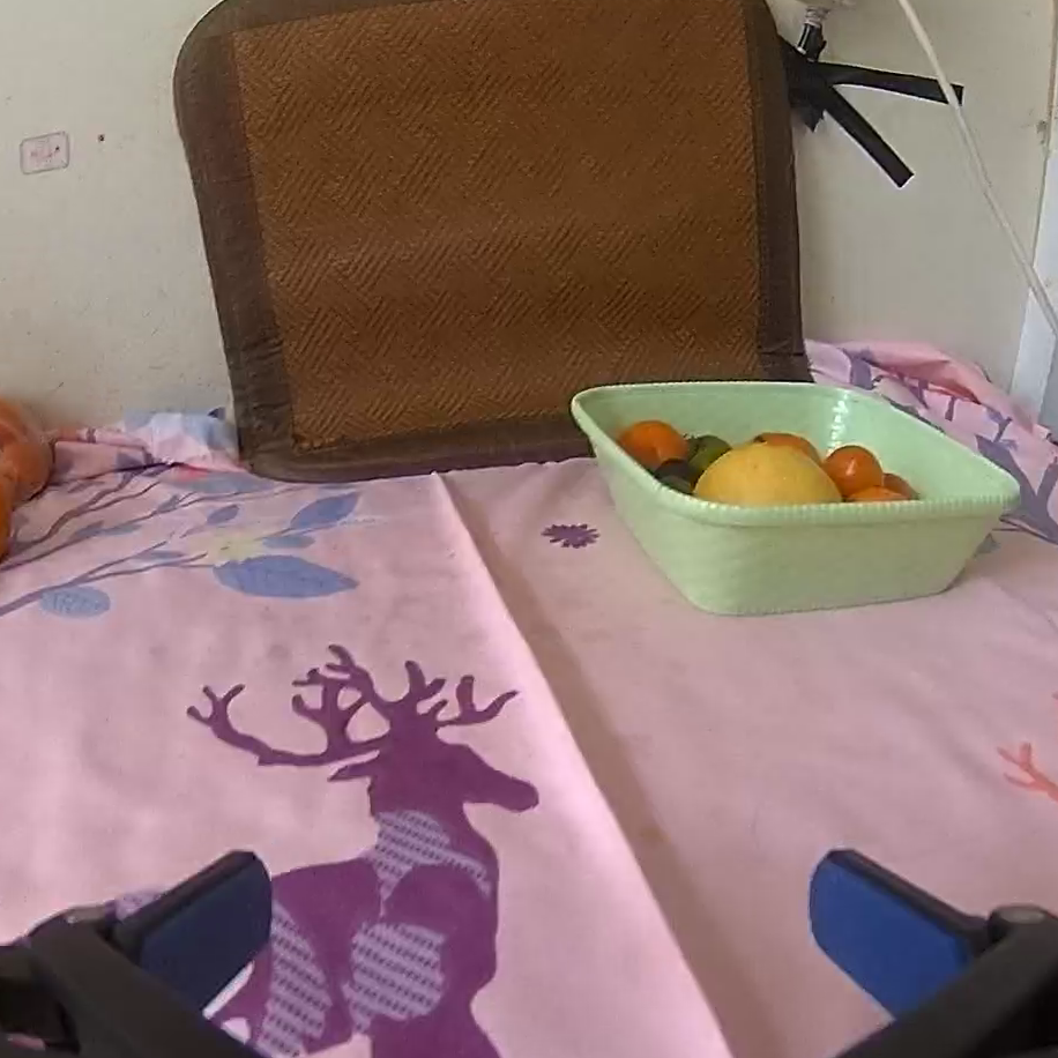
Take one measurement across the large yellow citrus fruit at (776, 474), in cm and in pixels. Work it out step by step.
Actual span ≈ 4.8 cm
Opposite edges: (703, 474), (825, 474)
Apparent span = 825 - 703 = 122 px
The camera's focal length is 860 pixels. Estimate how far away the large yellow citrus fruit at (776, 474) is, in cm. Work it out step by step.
Distance = focal length * actual span / apparent span = 860 * 4.8 / 122 = 33.8 cm
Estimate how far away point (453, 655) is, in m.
0.31
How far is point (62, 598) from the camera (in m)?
0.35
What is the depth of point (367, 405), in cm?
53.4
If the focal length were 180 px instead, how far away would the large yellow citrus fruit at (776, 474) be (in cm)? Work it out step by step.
Distance = focal length * actual span / apparent span = 180 * 4.8 / 122 = 7.1 cm
